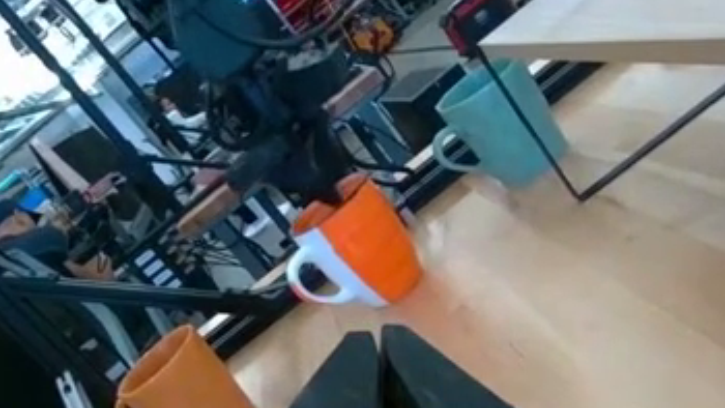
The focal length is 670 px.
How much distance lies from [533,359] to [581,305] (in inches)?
1.88

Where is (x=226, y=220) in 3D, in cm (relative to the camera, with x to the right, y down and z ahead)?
(-51.6, 6.5, 251.5)

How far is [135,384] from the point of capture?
23.81 inches

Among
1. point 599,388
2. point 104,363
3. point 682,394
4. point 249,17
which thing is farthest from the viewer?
point 104,363

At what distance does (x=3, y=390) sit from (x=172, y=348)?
3119mm

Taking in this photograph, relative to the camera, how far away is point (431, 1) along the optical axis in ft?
15.888

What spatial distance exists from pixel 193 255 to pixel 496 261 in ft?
7.081

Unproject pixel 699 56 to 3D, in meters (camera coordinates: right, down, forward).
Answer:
(0.123, -0.054, 0.260)

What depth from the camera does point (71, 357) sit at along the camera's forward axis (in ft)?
2.503

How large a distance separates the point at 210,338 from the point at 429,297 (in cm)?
34.6

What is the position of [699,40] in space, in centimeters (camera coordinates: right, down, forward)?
(12.0, -5.8, 25.4)

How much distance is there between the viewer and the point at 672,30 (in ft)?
0.918

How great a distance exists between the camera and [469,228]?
0.643m

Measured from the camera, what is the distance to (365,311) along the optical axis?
0.642 meters

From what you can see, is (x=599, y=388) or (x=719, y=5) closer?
(x=719, y=5)

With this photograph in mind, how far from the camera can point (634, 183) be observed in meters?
0.520

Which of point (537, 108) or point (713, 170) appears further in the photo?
point (537, 108)

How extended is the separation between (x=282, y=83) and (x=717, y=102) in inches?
13.42

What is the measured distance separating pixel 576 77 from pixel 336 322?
0.386 metres

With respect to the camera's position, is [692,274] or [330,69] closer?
[692,274]

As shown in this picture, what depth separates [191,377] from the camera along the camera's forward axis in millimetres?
569

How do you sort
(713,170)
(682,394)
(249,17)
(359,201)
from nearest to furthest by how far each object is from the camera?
(682,394) < (713,170) < (249,17) < (359,201)

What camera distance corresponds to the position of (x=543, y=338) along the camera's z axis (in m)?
0.430
